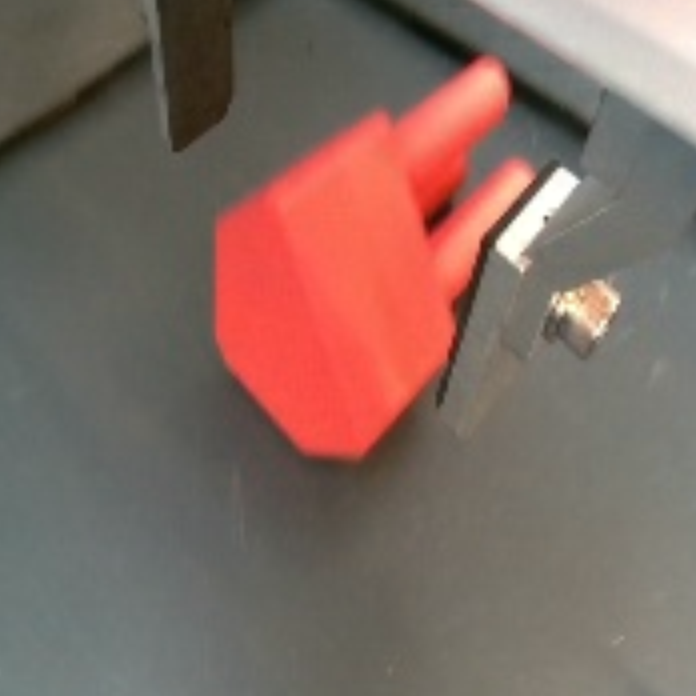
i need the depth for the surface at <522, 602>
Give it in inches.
6.4 inches, roughly.
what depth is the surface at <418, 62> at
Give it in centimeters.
The surface at <418, 62> sits about 27.5 centimeters away.
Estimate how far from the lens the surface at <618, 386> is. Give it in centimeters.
Roughly 20.1 centimeters.
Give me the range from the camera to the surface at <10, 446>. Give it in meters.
Depth: 0.163 meters.
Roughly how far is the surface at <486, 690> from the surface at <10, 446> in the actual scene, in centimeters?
13.3 centimeters
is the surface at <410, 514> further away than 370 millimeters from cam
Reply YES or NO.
NO
